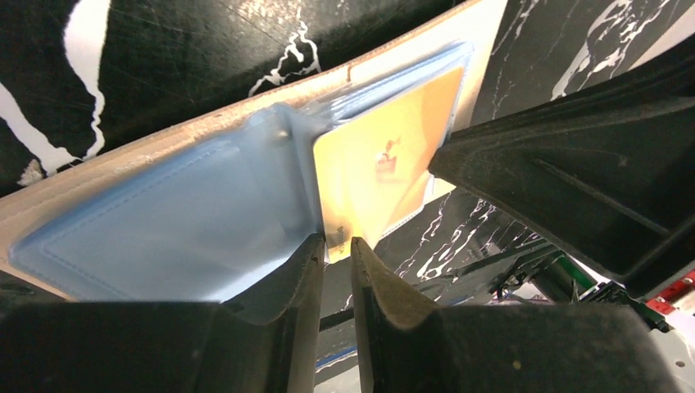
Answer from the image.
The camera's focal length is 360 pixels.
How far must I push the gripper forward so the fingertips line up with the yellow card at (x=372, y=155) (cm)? Ignoring sideways offset, the yellow card at (x=372, y=155) is ahead of the fingertips along the tool axis by 0.9 centimetres.
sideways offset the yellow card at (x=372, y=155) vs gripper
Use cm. The off-center distance of the yellow card at (x=372, y=155) from the gripper centerline is 1.3 centimetres to the right.
